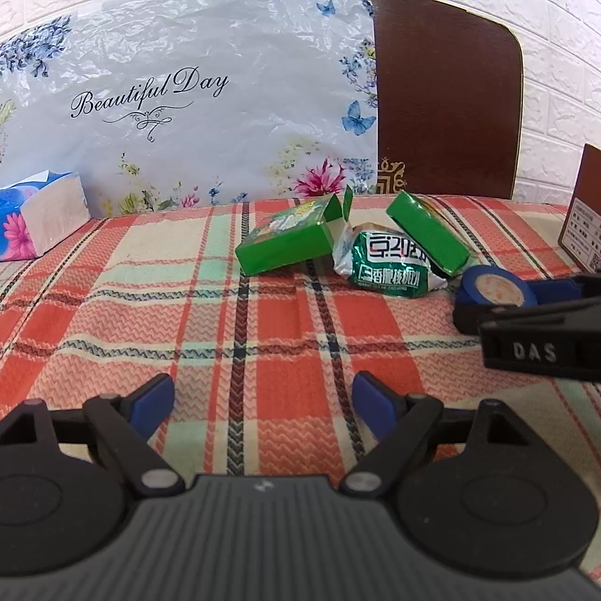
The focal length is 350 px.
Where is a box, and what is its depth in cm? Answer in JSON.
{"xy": [302, 232], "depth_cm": 19.5}
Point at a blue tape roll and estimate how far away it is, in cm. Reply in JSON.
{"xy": [484, 285], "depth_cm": 18.6}
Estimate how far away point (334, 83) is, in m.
0.296
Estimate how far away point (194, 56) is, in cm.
27.6
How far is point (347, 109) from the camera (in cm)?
31.2
